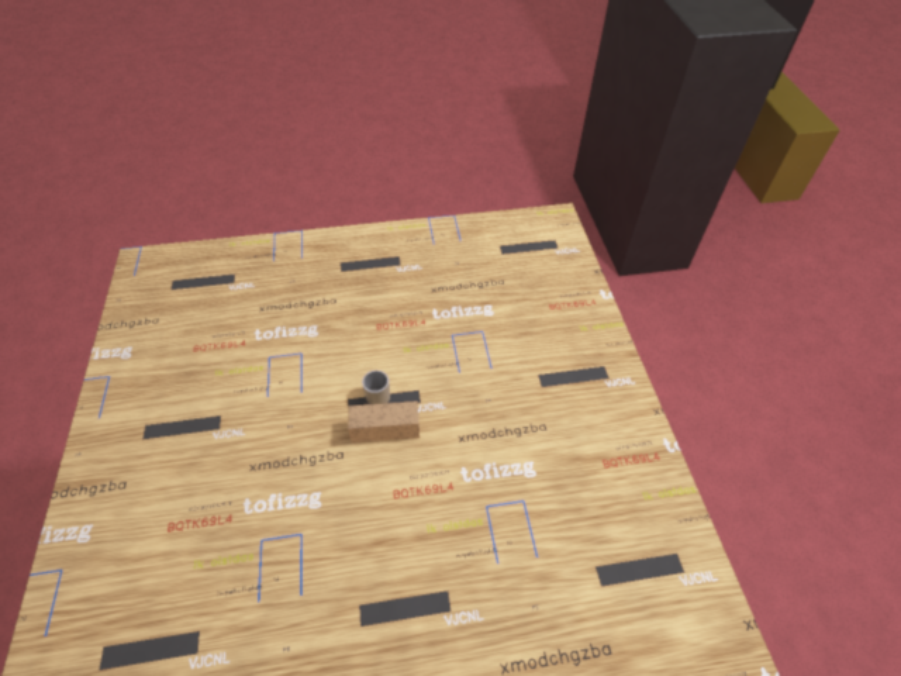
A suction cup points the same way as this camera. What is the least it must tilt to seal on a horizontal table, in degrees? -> 38
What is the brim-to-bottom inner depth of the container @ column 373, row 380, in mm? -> 32
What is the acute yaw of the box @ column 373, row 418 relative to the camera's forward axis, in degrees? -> 85
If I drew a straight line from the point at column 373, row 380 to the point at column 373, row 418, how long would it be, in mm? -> 70
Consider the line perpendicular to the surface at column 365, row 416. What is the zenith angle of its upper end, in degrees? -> 0
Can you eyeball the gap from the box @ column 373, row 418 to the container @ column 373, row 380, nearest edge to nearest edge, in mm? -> 17
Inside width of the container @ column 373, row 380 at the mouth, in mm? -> 29
